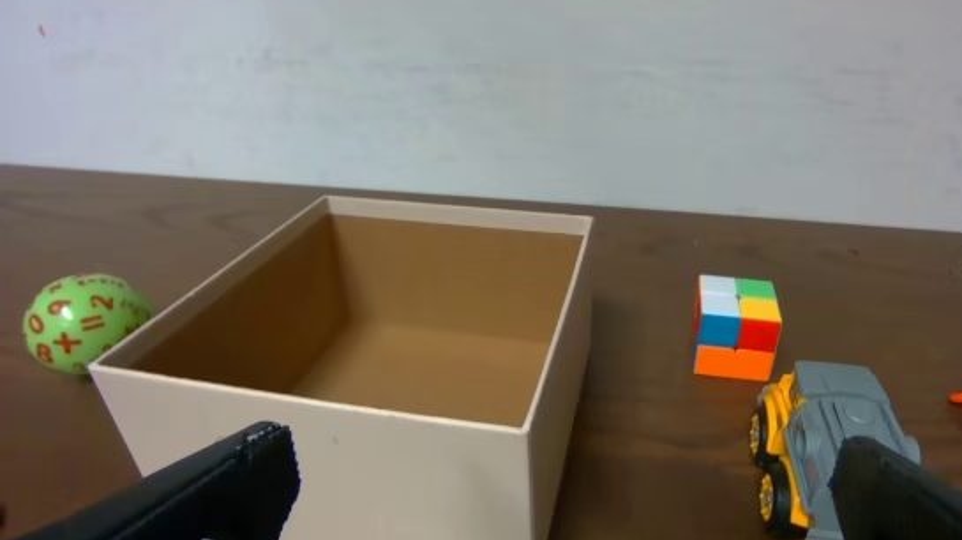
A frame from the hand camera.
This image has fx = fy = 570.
Question: Jaw opening for the colour cube?
Answer: ~2.1 inches

Question: Tell which is farther away: the colour cube or the truck.
Answer: the colour cube

Question: What's the camera depth reading for the box?
Answer: ~16.6 inches

Question: How far is the green ball from me, looking through this camera?
Answer: ~13.8 inches

